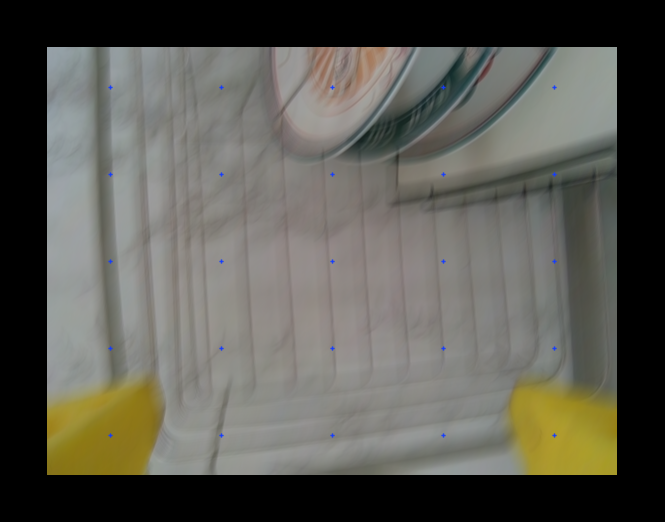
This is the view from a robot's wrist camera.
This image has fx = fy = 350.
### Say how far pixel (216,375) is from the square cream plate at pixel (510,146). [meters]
Just about 0.262 m.

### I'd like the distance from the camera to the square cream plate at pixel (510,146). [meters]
I'd say 0.211 m.

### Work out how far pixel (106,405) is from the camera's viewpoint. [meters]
Close to 0.075 m.

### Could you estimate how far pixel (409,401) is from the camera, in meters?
Depth: 0.298 m.

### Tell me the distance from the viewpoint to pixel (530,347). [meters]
About 0.326 m.

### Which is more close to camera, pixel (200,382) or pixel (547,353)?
That's pixel (200,382).

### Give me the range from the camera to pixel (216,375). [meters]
Pixel (216,375) sits about 0.274 m away.

